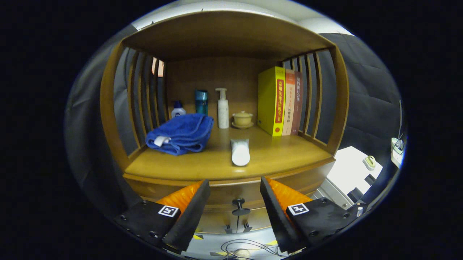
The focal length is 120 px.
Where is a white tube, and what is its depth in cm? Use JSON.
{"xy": [240, 151], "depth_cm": 25.4}
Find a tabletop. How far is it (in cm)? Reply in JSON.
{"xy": [282, 155], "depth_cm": 27.8}
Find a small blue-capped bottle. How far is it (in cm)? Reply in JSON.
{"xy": [178, 109], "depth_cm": 44.1}
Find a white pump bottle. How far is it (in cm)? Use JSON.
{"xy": [222, 108], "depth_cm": 46.7}
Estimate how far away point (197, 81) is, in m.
0.434
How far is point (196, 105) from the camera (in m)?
0.454
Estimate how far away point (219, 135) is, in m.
0.414
